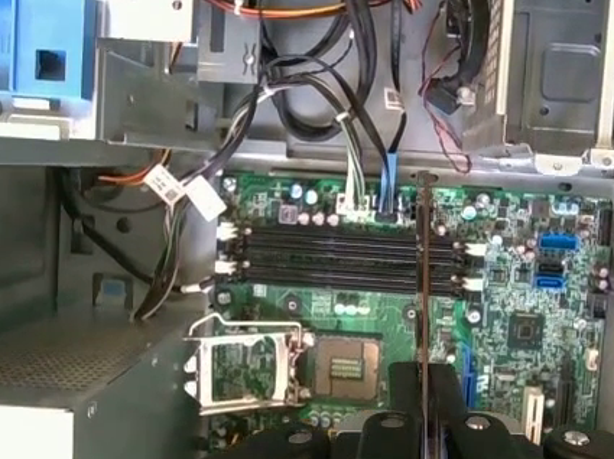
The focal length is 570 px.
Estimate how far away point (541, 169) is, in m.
0.207
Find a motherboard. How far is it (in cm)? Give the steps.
Position in the image: (520, 289)
Edges: (215, 306), (605, 310)
Size in the image = sqrt((605 - 215)^2 + (310 - 306)^2) = 390 px
Physical size: about 24.2 cm
Depth = focal length * physical size / size in the image = 570 * 24.2 / 390 = 35.4 cm
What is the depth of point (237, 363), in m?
0.363
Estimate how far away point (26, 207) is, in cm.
34.3
